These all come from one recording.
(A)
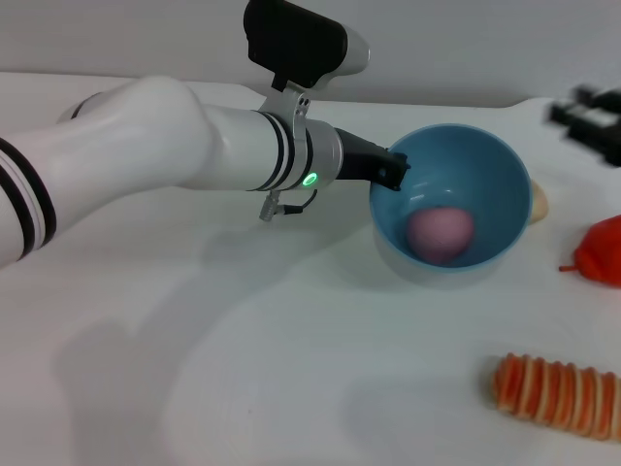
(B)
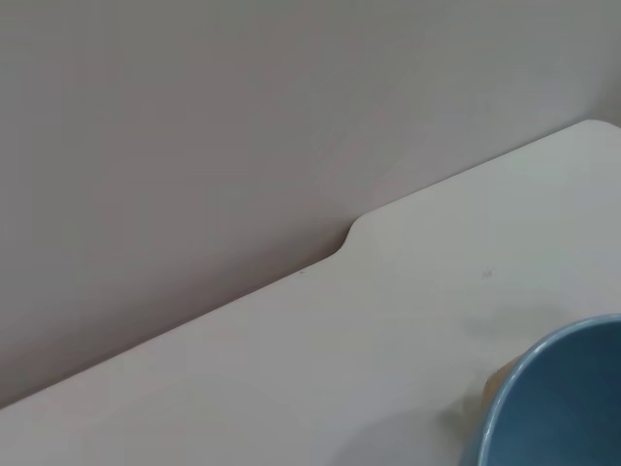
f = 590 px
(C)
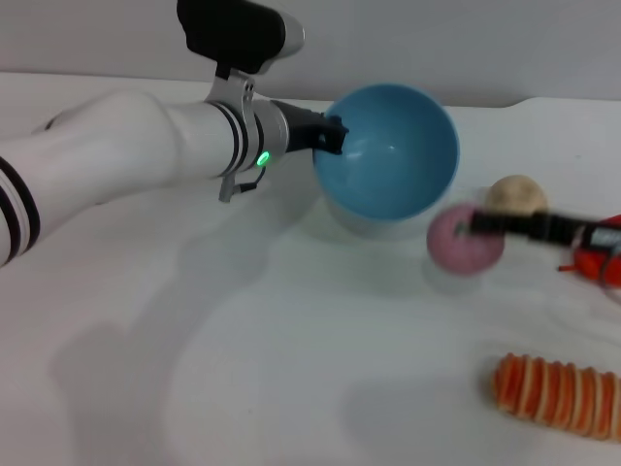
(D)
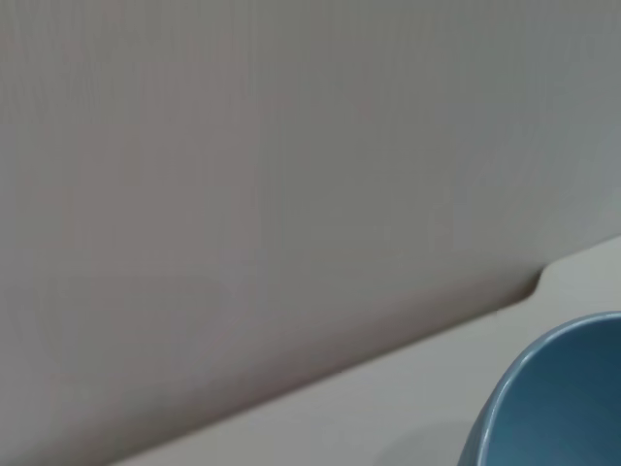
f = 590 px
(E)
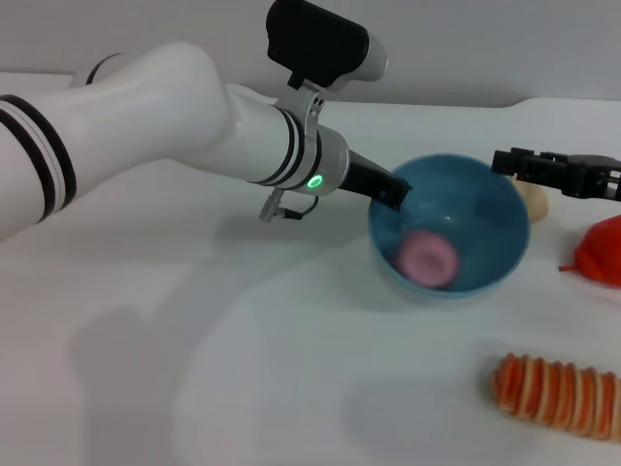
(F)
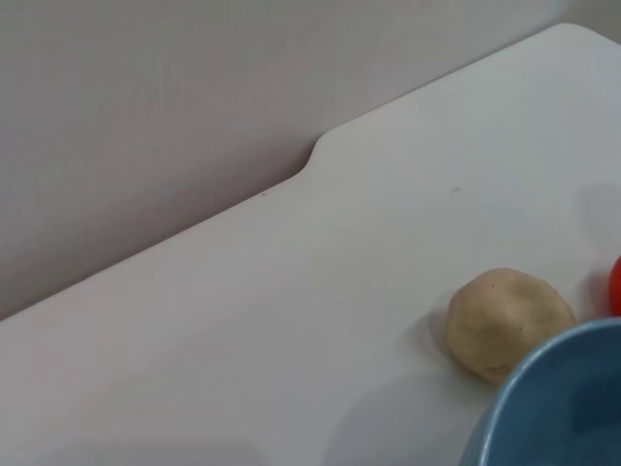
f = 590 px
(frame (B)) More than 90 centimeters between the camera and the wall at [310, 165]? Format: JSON {"estimate": false}
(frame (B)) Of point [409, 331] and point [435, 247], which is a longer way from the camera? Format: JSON {"estimate": "point [435, 247]"}
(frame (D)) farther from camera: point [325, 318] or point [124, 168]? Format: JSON {"estimate": "point [325, 318]"}
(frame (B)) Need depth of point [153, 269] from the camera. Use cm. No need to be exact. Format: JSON {"estimate_cm": 36}
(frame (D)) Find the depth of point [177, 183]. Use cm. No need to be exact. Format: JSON {"estimate_cm": 26}
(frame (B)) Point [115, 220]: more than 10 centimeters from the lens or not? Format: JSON {"estimate": true}
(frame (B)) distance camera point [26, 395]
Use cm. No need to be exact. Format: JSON {"estimate_cm": 35}
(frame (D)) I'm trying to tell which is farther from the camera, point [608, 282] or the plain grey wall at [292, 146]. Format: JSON {"estimate": "point [608, 282]"}
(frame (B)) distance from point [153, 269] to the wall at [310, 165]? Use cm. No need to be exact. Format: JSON {"estimate_cm": 12}
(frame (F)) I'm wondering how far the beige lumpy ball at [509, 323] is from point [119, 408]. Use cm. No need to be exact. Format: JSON {"estimate_cm": 19}
